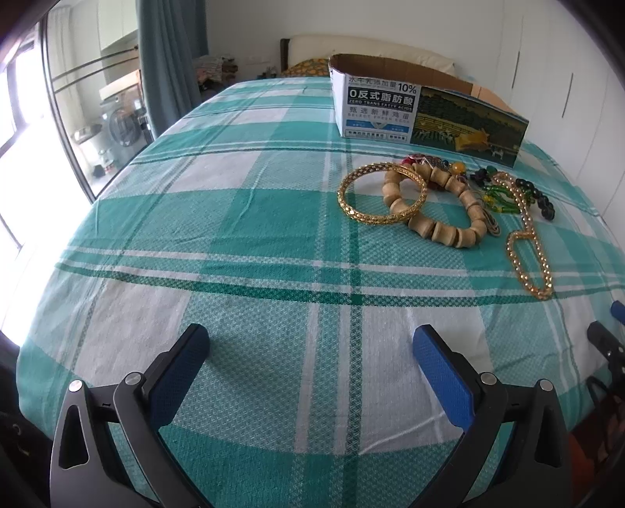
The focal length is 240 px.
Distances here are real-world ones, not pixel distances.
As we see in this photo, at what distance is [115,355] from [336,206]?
7.10 inches

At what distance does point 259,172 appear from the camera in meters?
0.21

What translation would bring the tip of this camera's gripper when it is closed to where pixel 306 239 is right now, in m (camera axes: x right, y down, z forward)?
(-0.002, -0.047, 0.023)

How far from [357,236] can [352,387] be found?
94 millimetres

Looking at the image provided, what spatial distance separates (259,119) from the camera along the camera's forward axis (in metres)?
0.31

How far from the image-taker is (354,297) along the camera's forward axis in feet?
0.42

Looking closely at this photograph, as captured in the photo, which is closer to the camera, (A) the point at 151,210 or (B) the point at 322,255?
(B) the point at 322,255

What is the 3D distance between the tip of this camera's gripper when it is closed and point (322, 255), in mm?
41

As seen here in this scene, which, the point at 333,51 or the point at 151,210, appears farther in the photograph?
the point at 333,51

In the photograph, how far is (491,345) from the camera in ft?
0.34

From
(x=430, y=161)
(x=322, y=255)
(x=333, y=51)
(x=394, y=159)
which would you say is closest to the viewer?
(x=322, y=255)

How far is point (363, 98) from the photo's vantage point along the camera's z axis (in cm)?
22.0

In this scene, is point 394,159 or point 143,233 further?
point 394,159

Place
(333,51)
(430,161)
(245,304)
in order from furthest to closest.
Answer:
(333,51) → (430,161) → (245,304)

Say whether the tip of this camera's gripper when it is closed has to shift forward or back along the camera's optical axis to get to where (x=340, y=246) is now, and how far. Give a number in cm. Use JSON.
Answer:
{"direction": "forward", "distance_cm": 1.9}

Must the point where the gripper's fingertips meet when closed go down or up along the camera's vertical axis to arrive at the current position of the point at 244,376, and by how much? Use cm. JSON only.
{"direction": "down", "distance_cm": 1.9}

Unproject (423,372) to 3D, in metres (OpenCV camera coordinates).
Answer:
(0.052, 0.052, 0.093)

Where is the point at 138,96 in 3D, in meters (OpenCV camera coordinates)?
(-1.515, -1.430, 1.339)

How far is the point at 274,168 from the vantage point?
0.21 meters

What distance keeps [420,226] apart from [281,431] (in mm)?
146

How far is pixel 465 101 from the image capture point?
0.641 feet

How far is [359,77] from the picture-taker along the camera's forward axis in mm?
200

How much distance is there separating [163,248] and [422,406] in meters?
0.18

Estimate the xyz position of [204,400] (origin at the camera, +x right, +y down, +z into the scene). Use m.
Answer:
(-0.049, 0.066, 0.090)

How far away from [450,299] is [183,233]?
184 mm

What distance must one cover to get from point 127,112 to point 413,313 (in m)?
2.46

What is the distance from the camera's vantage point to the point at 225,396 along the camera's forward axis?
0.09 metres
